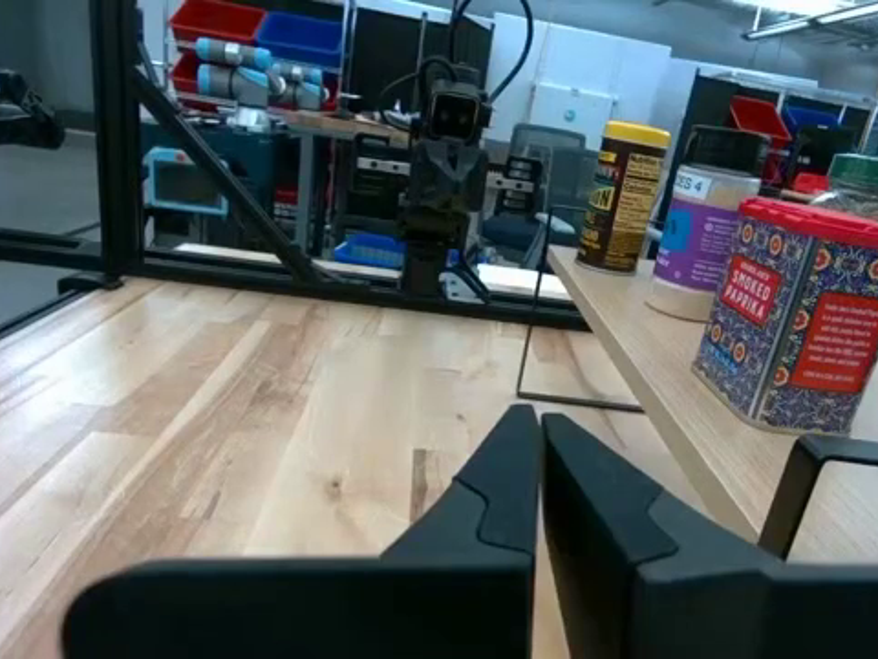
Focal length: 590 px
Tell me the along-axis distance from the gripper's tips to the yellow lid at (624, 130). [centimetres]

Around 35.1 cm to go.

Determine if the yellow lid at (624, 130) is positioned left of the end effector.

Nope.

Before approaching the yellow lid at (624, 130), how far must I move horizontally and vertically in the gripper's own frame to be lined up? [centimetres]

It's 9.0 cm to the right and 4.4 cm up in the gripper's frame.

